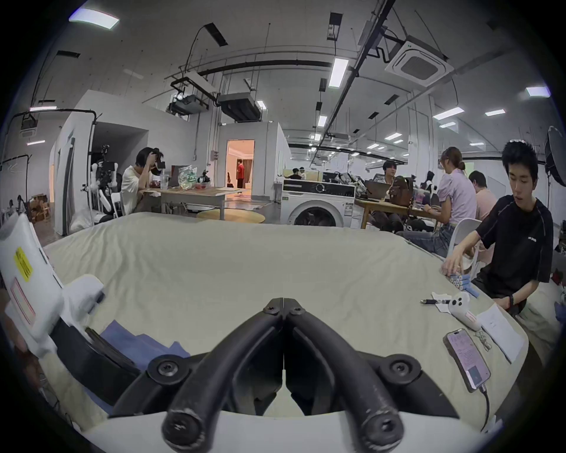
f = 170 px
Q1. Of the surface at (x=280, y=215) and the surface at (x=379, y=100), which one is farther from the camera?
A1. surface at (x=379, y=100)

Q2. In this picture, how far from the camera is the surface at (x=321, y=158), in feet? Digits only.
A2. 23.5

Q3. For this image, is the camera closer to the surface at (x=335, y=204) or not, when compared with the surface at (x=294, y=332)? (yes/no)
A3. no

Q4. Depth of the surface at (x=182, y=139) from the viewer, in feet? Digits only.
A4. 15.4

Q5. What's the length of the vector from the surface at (x=182, y=139) to the surface at (x=321, y=158), in feet? Digits only.
A5. 19.0

Q6. please estimate depth for the surface at (x=226, y=158)
Report lengths in feet. Digits only.
A6. 19.3

